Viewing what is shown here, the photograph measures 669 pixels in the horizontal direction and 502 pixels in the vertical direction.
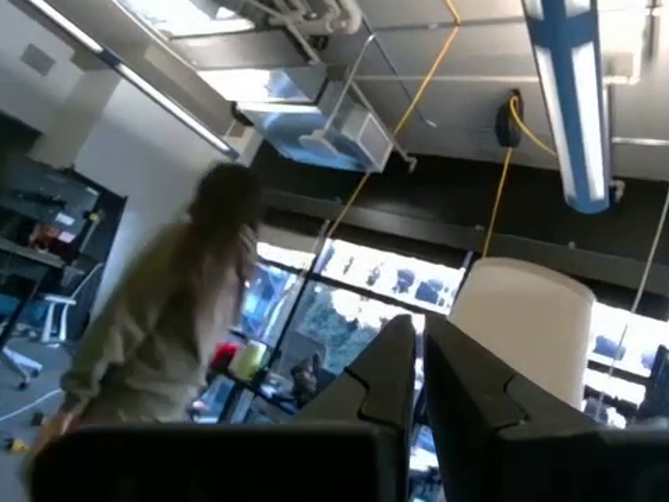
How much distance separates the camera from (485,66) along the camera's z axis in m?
2.795

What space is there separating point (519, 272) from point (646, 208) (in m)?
3.090

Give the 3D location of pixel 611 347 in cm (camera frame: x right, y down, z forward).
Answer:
(192.1, 67.3, 295.2)

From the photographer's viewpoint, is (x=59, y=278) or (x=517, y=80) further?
(x=59, y=278)

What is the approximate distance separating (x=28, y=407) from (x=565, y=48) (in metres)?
3.561

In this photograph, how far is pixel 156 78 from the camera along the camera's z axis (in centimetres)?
406.6

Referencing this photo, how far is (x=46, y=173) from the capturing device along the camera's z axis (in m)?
3.021

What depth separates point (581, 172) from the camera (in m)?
2.077

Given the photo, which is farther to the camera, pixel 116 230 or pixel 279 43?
pixel 116 230

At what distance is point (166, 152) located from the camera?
446.5 cm

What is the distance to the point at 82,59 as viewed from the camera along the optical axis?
4077 mm

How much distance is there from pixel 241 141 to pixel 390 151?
167.1 centimetres

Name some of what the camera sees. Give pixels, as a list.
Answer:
- person [162, 335]

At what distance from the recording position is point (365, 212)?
4.193 m

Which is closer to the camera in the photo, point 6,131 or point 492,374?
point 492,374

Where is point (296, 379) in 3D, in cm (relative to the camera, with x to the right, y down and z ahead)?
(-24.3, 84.3, 297.3)

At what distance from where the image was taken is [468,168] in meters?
3.832

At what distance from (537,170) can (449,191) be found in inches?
28.82
